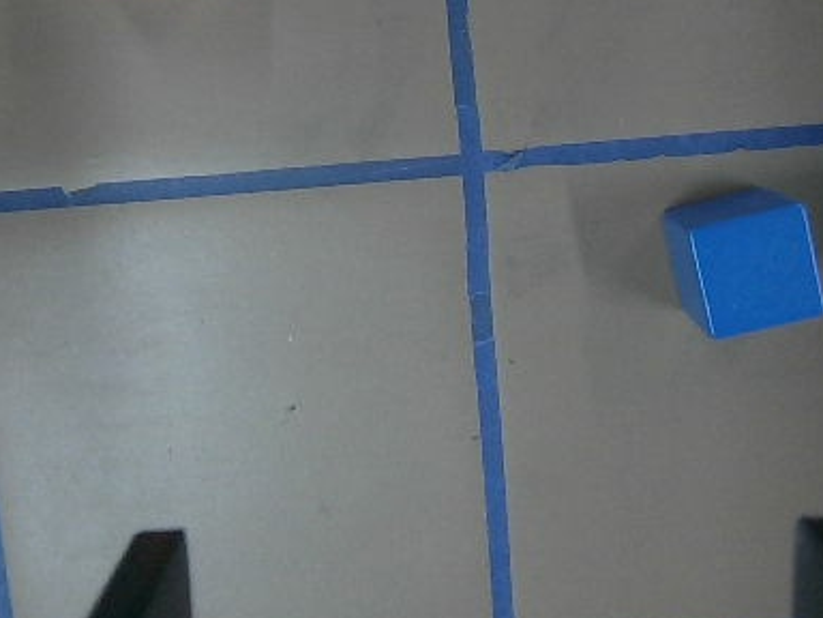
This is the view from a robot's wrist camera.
<question>Calculate the end-effector-frame translation, excluding approach, that aligns the gripper with the blue block. Use millimetres. No need to be exact.</question>
<answer>Right 124 mm / up 8 mm.</answer>
<question>How far off is the blue block from whoever took this picture, in millimetres? No need to be exact.</question>
<answer>410 mm.</answer>
